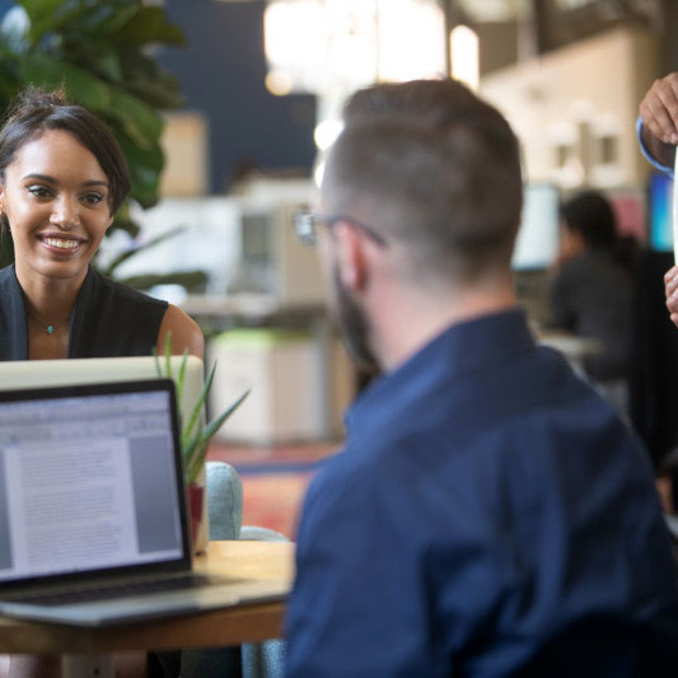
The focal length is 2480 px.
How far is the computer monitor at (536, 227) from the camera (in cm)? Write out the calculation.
Edges: (547, 183), (533, 270)
Actual size ≈ 33.3 cm
Size in pixels = √((547 - 533)² + (270 - 183)²) = 88 px
Distance = focal length · actual size / size in pixels = 2480 · 33.3 / 88 = 938.5 cm
